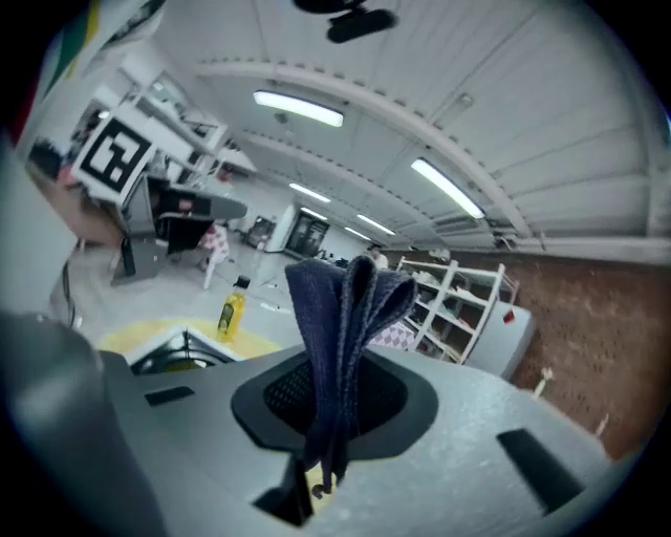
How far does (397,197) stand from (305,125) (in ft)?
7.860

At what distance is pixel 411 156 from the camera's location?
195.8 centimetres

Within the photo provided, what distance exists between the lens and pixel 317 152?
2.909 metres

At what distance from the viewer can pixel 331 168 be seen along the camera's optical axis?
3.109 m

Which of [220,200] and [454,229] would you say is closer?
[220,200]

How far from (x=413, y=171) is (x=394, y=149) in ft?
1.698

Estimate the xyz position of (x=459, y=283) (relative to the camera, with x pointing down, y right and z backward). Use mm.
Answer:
(432, 2589, -2824)

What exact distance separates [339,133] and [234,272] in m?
3.034

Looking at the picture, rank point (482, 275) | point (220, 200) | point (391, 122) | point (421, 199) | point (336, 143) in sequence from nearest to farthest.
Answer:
point (220, 200), point (391, 122), point (482, 275), point (336, 143), point (421, 199)

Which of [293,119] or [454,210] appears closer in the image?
[293,119]

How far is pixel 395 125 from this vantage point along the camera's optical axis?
1547 mm

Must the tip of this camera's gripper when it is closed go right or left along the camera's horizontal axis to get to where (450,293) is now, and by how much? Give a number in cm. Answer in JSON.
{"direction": "right", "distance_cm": 203.2}

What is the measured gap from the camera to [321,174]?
12.456 ft

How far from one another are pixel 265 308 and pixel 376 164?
9.889 feet

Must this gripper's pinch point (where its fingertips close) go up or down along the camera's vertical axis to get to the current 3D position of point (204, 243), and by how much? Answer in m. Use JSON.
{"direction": "up", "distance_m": 0.278}

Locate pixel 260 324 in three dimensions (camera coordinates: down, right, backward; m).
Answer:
(0.721, -0.895, -1.682)

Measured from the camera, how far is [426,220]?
3.410 meters

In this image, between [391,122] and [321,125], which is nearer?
[391,122]

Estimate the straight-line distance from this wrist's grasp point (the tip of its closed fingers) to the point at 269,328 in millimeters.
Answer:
1922

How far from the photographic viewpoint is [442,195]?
2.387 m

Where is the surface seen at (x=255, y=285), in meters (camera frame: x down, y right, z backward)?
(0.401, -1.446, -2.607)

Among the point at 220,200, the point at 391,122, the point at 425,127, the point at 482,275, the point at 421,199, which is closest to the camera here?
the point at 220,200

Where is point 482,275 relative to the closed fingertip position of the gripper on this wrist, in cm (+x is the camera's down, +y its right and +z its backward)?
(13.8, 231.4, -186.2)

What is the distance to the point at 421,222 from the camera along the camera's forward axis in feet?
11.355

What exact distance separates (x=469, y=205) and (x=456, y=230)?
1215 millimetres

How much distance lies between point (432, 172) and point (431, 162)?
48.7cm

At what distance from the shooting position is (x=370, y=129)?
180.1 centimetres
